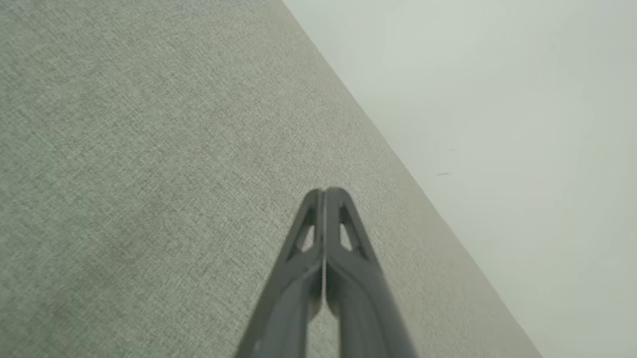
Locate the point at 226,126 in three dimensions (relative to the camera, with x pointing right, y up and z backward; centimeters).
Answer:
(-5.4, 3.1, -23.4)

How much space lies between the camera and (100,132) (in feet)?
0.56

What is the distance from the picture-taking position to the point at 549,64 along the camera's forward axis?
558 millimetres

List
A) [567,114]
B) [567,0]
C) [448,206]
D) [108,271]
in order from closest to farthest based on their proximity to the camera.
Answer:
[108,271] < [567,0] < [567,114] < [448,206]

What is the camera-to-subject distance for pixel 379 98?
624 millimetres

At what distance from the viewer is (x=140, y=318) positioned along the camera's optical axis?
0.15 meters

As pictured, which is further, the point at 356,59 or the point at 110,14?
the point at 356,59

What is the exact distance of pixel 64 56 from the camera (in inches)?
6.83

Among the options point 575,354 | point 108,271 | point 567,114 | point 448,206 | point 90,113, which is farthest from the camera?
point 575,354

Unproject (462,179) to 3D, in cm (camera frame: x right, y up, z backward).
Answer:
(24.9, 0.0, -66.8)

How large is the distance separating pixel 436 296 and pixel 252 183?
0.726 ft

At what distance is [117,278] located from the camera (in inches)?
5.90

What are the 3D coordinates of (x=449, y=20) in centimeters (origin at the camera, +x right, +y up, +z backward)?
(18.5, 22.4, -55.3)

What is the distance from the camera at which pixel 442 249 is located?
1.445 feet

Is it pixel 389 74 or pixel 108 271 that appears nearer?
pixel 108 271

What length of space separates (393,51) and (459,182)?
0.25 meters

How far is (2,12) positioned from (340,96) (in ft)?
1.03

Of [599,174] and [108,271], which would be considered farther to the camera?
[599,174]

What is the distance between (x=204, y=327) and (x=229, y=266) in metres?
0.03

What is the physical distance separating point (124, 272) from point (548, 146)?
2.128 feet

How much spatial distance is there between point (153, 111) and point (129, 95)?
0.01 meters

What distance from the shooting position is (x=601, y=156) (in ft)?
2.00

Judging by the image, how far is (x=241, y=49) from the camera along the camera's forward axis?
29.5 centimetres
